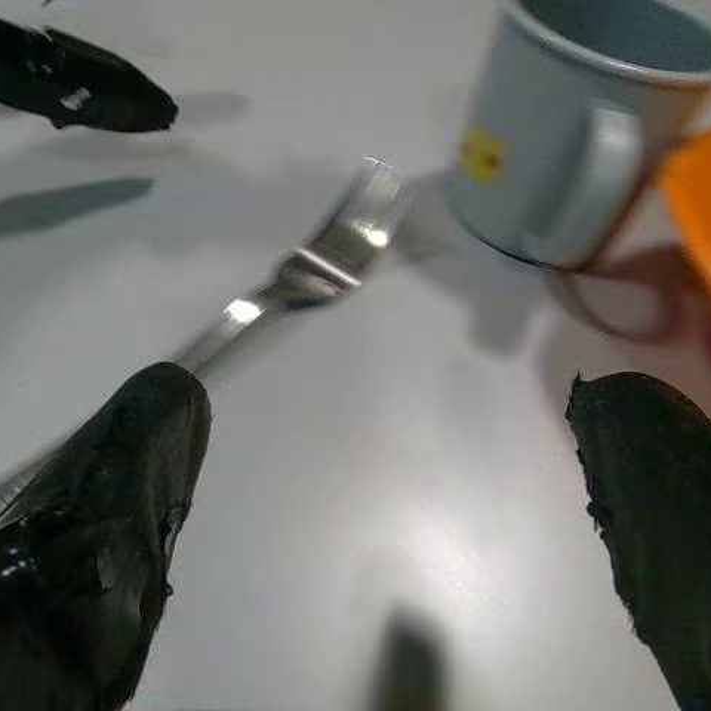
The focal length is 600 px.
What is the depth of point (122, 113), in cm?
20.7
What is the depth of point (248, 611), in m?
0.14
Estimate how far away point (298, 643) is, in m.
0.13
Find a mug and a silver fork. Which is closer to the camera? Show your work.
Mug: pixel (591, 88), depth ≈ 16.6 cm
Silver fork: pixel (328, 267), depth ≈ 20.5 cm
Compare the depths: 16.6 < 20.5
Closer: mug
